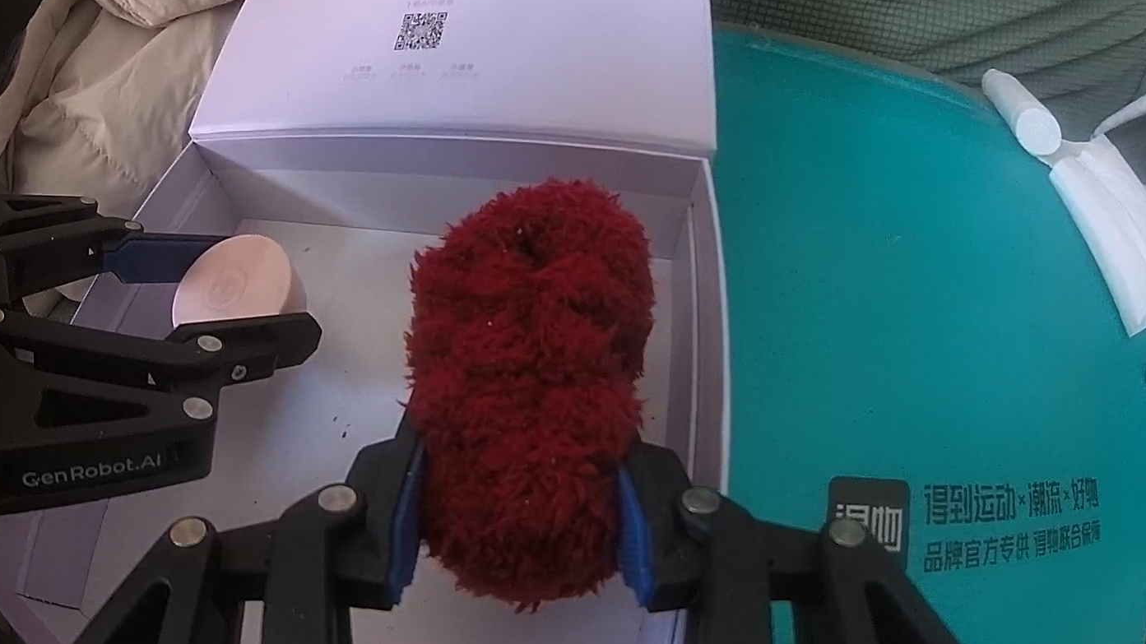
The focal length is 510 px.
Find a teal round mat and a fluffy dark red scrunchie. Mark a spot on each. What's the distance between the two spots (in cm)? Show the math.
Teal round mat: pixel (928, 318), depth ≈ 16.8 cm
Fluffy dark red scrunchie: pixel (529, 384), depth ≈ 10.0 cm
Gap across the image ≈ 18.3 cm
Depth gap = 16.8 - 10.0 = 6.8 cm
Total distance = √(gap across the image² + depth gap²) = √(18.3² + 6.8²) = 19.5 cm
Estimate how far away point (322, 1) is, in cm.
19.8
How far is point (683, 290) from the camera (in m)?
0.166
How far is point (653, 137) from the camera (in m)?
0.159
